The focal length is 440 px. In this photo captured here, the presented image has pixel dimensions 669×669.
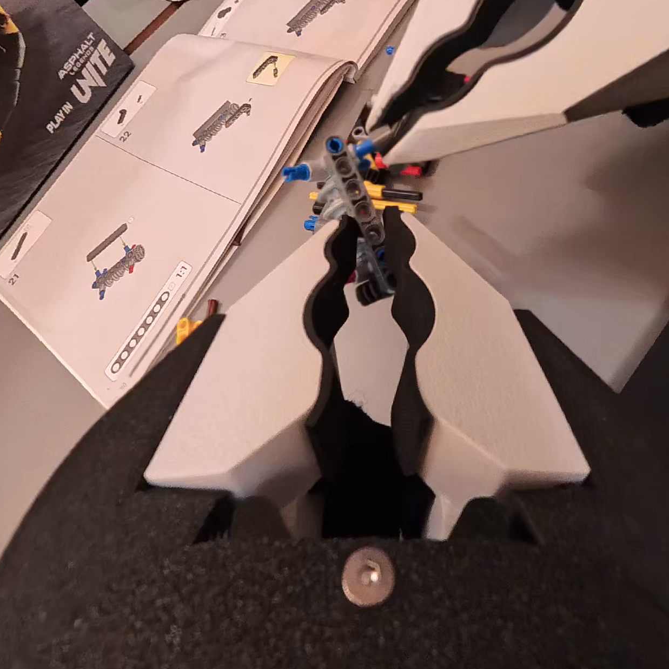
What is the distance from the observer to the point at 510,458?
0.221ft

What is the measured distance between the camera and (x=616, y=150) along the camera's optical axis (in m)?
0.190

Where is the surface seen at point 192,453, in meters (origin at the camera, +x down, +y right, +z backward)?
(0.017, -0.021, -0.073)

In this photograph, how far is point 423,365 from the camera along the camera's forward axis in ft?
0.270

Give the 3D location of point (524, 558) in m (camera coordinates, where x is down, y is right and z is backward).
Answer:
(0.026, 0.023, -0.054)

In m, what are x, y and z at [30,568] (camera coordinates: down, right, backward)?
(0.028, -0.036, -0.062)

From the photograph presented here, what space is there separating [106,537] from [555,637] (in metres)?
0.055

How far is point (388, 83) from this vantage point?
0.440ft

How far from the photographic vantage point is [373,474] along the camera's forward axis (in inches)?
7.73

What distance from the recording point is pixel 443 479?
7.3cm

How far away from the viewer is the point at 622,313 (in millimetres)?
170

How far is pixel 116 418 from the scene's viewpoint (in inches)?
3.10

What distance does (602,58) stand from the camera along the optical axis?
0.095 m
